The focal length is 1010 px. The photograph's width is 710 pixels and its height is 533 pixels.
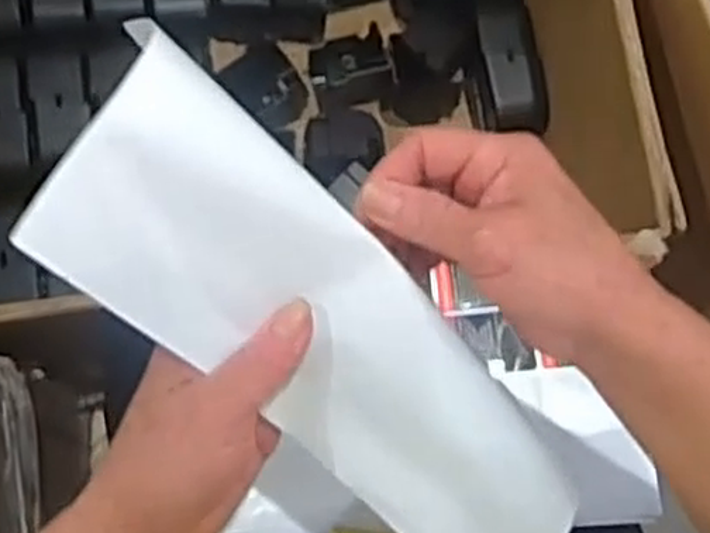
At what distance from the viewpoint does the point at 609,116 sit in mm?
818

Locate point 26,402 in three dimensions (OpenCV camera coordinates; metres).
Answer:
(-0.220, 0.090, 0.667)

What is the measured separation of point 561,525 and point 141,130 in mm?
245

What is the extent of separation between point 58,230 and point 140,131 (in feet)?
0.14

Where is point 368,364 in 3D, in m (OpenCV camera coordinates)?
(0.005, 0.038, 0.398)

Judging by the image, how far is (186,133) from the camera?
34.3cm

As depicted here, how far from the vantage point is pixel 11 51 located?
38.72 inches

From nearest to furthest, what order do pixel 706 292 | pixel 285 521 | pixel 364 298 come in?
pixel 364 298 < pixel 285 521 < pixel 706 292

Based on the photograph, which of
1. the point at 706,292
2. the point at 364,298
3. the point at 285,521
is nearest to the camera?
the point at 364,298

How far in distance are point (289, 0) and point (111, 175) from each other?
0.72 meters

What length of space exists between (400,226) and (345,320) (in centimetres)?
4.2

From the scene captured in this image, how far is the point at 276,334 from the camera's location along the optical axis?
0.38m

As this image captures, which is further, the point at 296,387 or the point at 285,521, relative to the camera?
the point at 285,521

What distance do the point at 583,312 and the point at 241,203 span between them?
0.13 meters

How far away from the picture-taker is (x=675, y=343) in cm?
37.4

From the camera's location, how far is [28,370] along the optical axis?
71.3 cm

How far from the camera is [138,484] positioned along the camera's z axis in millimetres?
360

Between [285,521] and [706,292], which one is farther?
[706,292]

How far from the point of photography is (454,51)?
98.3 centimetres

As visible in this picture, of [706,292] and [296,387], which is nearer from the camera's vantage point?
[296,387]

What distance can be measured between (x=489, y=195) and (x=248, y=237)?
9.3 centimetres

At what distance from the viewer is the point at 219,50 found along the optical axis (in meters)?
1.04

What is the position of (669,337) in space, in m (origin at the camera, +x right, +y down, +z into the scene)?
(0.112, 0.025, 0.373)
